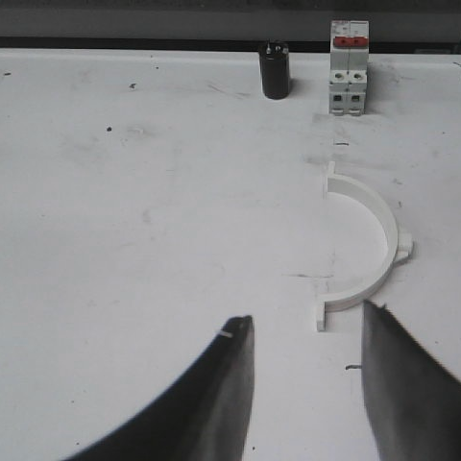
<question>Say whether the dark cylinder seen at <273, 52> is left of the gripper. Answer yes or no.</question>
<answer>yes</answer>
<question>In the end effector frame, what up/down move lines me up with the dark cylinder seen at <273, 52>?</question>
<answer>Just 0.061m up.</answer>
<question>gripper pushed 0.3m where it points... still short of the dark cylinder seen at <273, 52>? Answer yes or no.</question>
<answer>yes</answer>
